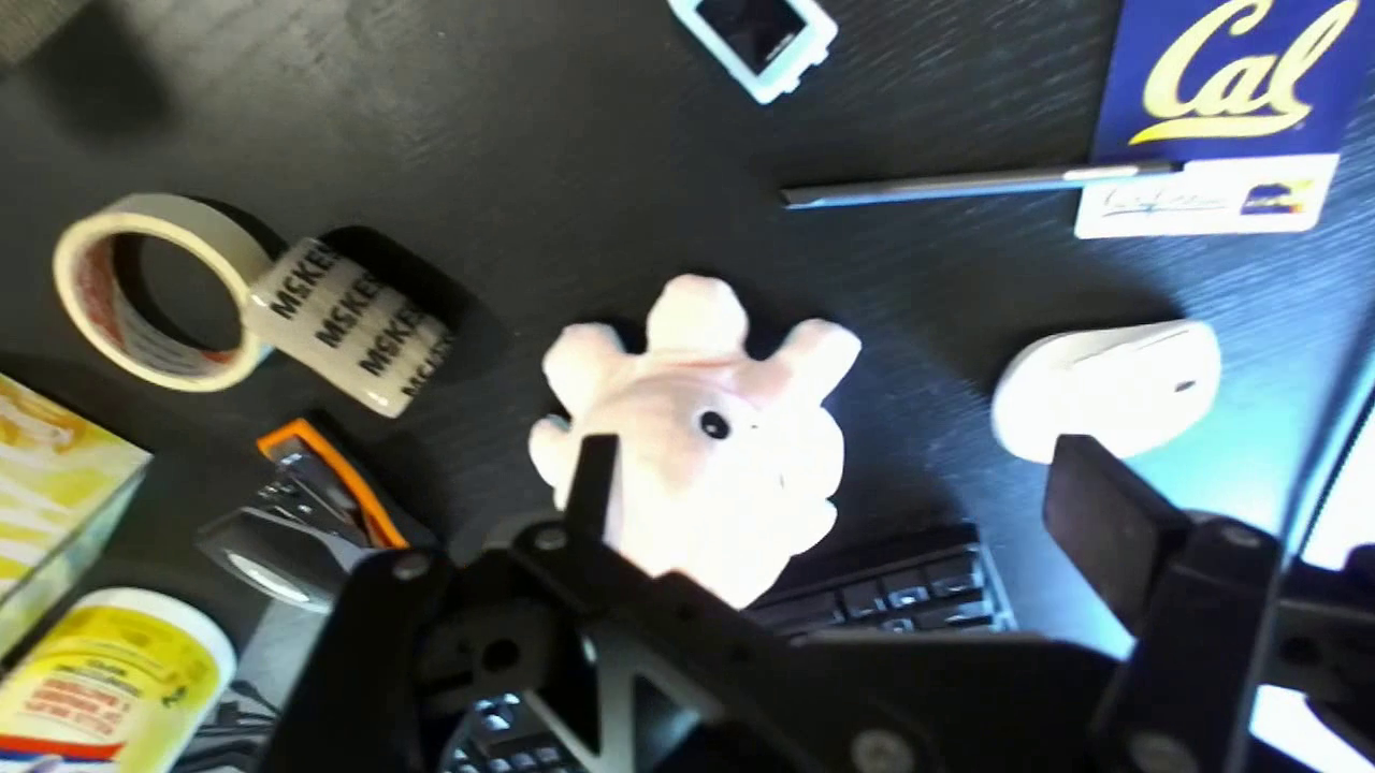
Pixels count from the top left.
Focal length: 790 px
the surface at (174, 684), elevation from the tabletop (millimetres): 45
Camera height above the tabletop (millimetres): 329
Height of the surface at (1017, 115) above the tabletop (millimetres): 0
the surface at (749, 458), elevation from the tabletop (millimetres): 79
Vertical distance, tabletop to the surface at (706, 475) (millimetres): 94
